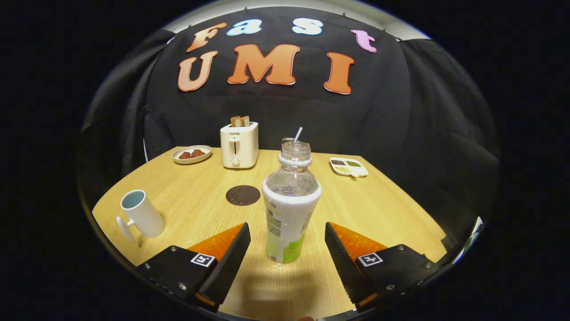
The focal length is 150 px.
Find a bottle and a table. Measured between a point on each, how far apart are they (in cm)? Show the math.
Bottle: pixel (289, 209), depth ~ 12.1 cm
Table: pixel (383, 209), depth ~ 31.4 cm
Gap across the image ~ 26.9 cm
Depth gap = 31.4 - 12.1 = 19.3 cm
Distance = sqrt(gap across the image**2 + depth gap**2) = sqrt(26.9**2 + 19.3**2) = 33.1 cm
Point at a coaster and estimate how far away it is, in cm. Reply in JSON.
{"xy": [242, 195], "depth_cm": 33.9}
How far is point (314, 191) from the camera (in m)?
0.127
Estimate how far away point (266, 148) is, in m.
0.757
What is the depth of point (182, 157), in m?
0.516
